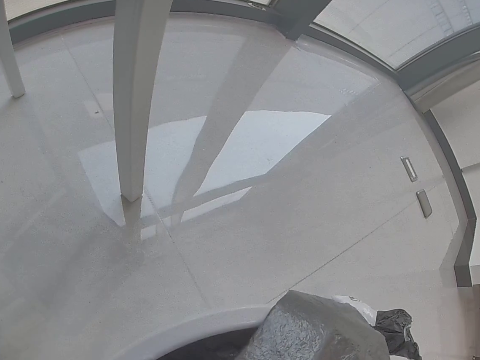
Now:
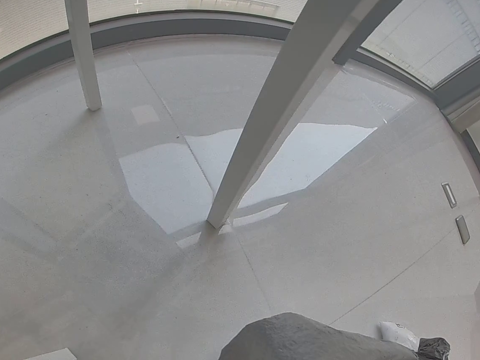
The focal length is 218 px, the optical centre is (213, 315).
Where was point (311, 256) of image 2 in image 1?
[249, 235]
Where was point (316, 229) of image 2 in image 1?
[256, 207]
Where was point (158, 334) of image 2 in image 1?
[76, 325]
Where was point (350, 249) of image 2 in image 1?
[297, 227]
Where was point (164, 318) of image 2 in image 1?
[81, 307]
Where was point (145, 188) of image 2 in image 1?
[66, 171]
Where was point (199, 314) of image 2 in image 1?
[120, 302]
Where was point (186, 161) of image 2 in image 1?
[111, 142]
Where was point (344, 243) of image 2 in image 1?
[290, 221]
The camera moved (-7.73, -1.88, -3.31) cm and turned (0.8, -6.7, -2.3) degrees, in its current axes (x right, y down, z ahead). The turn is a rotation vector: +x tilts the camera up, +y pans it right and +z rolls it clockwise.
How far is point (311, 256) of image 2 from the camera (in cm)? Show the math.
Match in image 1: (249, 235)
Lens distortion: too large to triangulate
Estimated depth ≈ 39.7 cm
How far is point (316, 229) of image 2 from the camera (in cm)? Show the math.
Match in image 1: (256, 207)
Lens distortion: too large to triangulate
Estimated depth ≈ 40.2 cm
